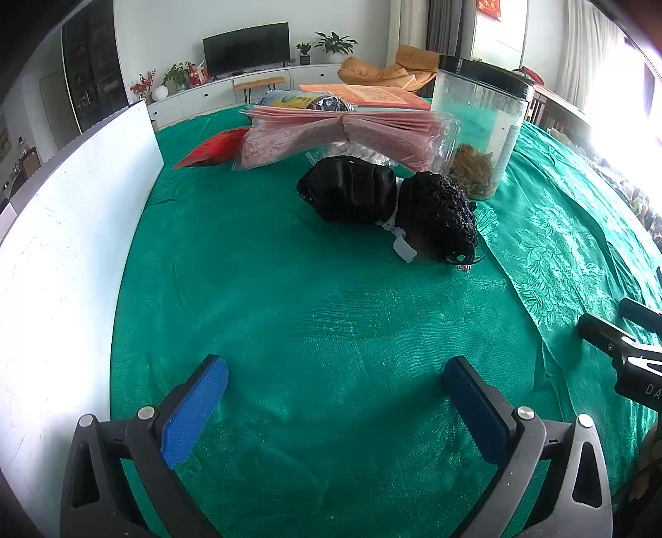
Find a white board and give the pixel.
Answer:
[70,231]

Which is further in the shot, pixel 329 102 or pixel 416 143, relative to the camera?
pixel 329 102

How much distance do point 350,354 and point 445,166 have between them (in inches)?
5.60

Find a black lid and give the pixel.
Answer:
(487, 74)

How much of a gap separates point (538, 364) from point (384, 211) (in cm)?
13.1

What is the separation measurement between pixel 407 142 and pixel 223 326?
16.5 centimetres

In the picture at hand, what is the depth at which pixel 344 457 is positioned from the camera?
0.294 feet

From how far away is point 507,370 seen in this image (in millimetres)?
108

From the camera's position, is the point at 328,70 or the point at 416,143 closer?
the point at 416,143

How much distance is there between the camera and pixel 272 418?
10.0 centimetres

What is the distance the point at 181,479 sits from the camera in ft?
0.249

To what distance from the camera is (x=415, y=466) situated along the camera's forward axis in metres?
0.085

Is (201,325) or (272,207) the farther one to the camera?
(272,207)

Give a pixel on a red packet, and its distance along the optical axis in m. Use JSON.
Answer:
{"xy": [211, 149], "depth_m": 0.193}

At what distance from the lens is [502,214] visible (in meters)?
0.186

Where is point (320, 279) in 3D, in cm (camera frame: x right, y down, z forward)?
(-0.7, -0.3, 14.4)

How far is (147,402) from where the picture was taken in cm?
9.7

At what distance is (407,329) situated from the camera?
0.126 m

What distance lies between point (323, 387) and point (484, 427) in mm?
71

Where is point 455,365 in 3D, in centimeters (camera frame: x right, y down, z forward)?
(5.3, 3.5, 9.9)

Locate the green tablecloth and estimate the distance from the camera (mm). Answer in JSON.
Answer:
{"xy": [331, 323], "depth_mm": 128}
